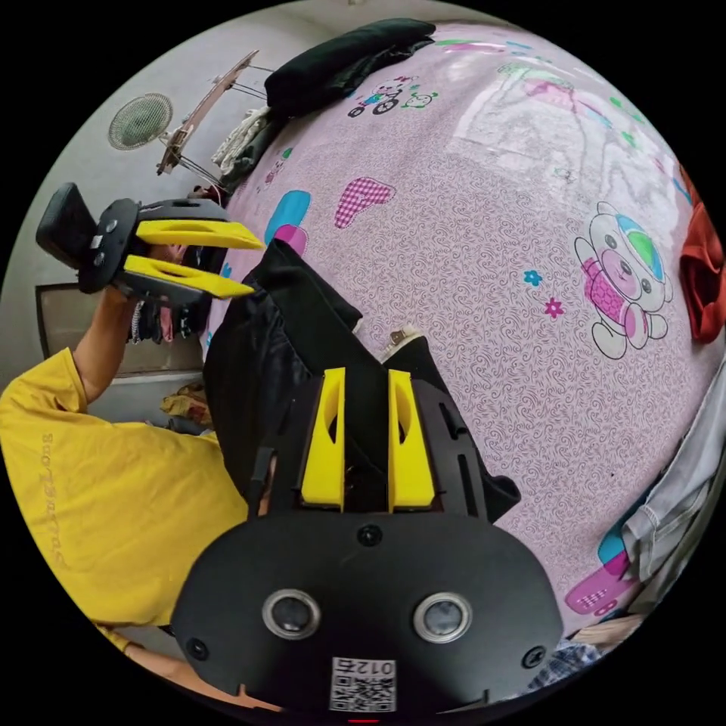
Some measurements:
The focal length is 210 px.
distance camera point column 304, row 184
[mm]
272

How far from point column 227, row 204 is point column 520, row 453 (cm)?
103.6

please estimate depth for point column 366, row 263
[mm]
199

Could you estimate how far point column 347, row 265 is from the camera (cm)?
21.3

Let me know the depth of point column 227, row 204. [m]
0.550

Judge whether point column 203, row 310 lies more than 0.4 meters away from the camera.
yes

